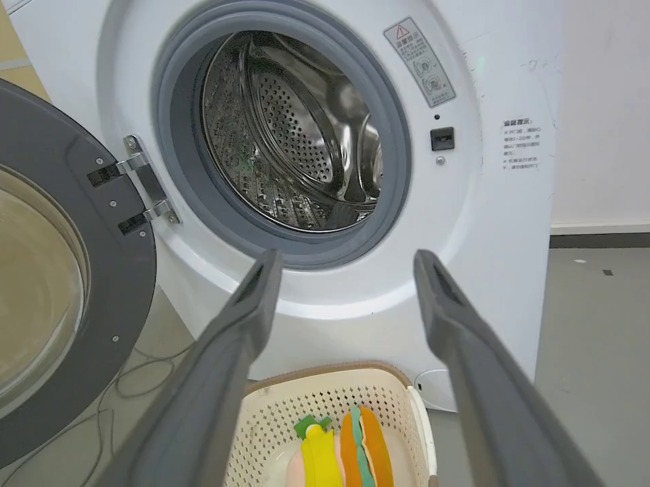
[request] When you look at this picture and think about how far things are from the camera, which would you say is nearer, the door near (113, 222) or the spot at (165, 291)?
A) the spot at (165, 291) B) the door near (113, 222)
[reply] B
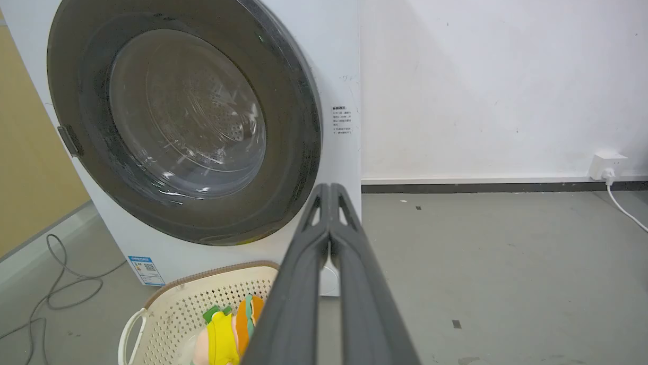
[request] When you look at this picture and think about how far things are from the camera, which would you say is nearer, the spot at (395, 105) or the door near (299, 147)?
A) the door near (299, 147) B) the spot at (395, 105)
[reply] A
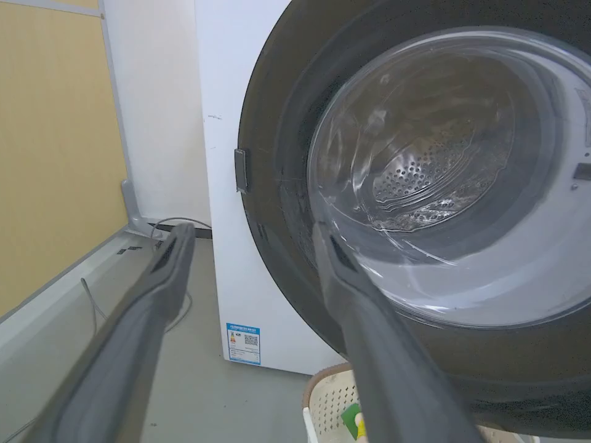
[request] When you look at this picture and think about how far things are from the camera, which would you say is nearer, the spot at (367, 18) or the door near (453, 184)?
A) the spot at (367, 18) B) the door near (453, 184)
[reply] A
